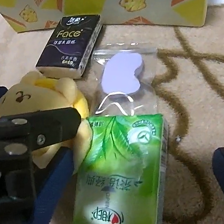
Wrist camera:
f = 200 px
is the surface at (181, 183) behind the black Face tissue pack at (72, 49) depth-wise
Nope.
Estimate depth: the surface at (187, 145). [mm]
125 millimeters.
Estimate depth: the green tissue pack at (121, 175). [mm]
104 millimeters.
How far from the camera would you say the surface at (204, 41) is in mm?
148 millimeters.
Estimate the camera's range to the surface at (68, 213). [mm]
133 millimeters.
